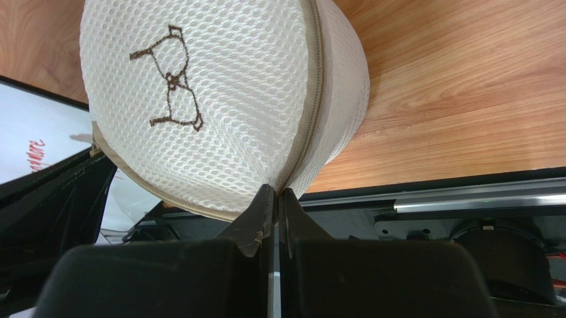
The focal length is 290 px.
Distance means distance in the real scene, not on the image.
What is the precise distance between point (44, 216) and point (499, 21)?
308 mm

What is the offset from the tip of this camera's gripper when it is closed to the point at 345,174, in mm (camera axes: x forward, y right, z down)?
(144, 68, 0)

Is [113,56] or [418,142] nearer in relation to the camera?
[113,56]

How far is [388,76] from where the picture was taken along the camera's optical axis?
0.725ft

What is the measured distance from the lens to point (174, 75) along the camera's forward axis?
152 mm

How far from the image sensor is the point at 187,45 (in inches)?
5.69

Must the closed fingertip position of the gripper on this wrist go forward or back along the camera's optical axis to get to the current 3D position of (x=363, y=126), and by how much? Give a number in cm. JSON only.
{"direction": "forward", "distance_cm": 10.4}

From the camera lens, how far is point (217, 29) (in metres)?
0.137

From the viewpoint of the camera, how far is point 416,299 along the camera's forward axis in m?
0.030

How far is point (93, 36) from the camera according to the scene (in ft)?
0.532

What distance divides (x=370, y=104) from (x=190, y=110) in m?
0.152

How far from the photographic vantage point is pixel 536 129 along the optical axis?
194mm

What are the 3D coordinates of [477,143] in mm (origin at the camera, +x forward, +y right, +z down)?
(218, 153, -11)

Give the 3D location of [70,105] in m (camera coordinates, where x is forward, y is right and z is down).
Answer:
(0.255, -0.189, -0.048)

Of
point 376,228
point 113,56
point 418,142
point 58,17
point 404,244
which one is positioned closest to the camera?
point 404,244

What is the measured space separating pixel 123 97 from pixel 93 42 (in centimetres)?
3.5

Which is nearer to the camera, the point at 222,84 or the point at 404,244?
the point at 404,244

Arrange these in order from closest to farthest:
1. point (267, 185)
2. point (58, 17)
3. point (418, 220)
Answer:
1. point (267, 185)
2. point (418, 220)
3. point (58, 17)

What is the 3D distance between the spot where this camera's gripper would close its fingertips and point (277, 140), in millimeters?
28

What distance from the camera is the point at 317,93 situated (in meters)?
0.126

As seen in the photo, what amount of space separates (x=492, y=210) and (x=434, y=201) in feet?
0.142

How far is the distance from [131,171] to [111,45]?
0.077 m

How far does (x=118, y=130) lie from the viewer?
17.9 centimetres

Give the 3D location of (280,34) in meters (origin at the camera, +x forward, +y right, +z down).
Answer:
(0.127, 0.000, -0.055)

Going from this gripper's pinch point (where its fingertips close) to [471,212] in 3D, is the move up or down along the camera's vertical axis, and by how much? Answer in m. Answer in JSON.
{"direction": "down", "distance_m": 0.030}

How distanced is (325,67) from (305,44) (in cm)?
1.3

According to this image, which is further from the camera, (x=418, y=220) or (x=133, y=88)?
(x=418, y=220)
